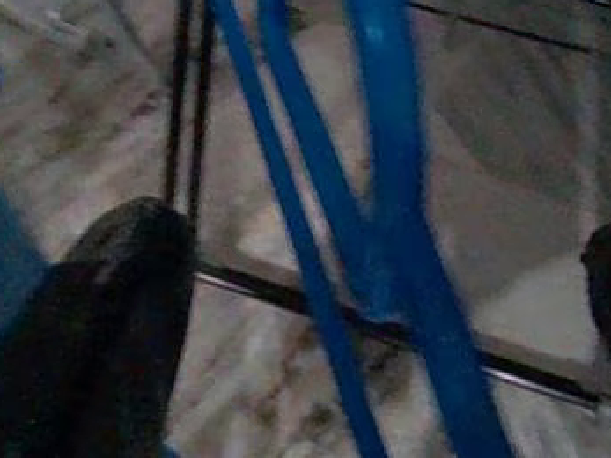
The spot at <523, 115> sits deeper in the scene than the spot at <337, 177>, by 88.8 cm.
The Euclidean distance from the spot at <62, 145> to the spot at <298, 370> measures 46.6 cm.
By my estimate, the spot at <62, 145> is 100.7 cm from the camera.
The picture puts the spot at <416, 145> at a depth of 8.9 cm.
Checking the spot at <298, 370> against the spot at <118, 295>, the one with less depth is the spot at <118, 295>.
The 3D distance between the spot at <118, 295> and the spot at <416, 145> comes to 4.0 cm.
